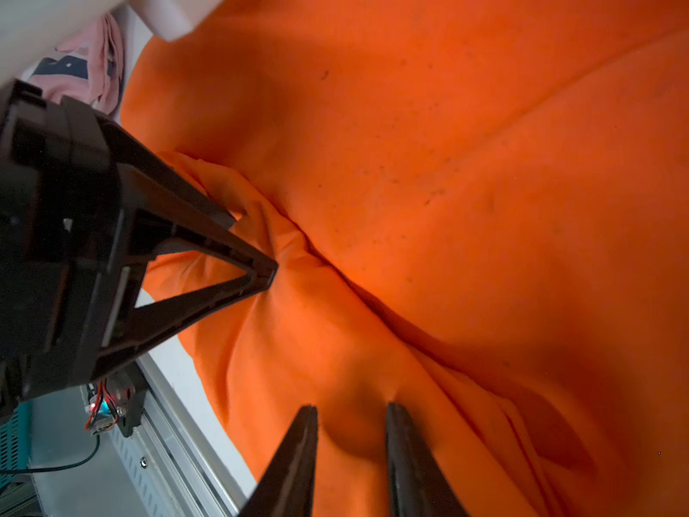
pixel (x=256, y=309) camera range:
6 inches
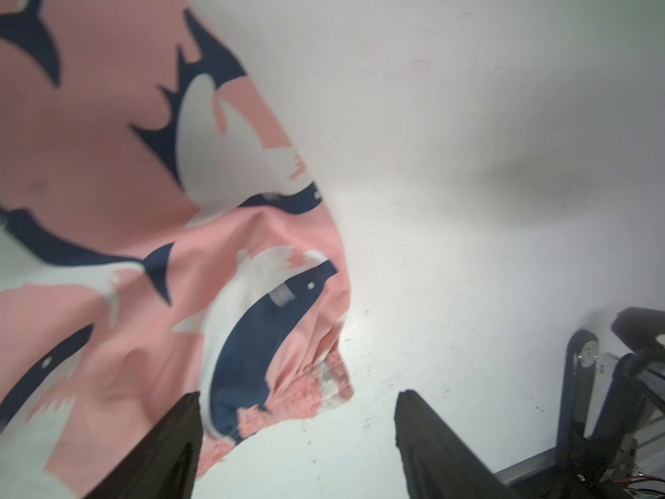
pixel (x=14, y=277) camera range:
5 inches
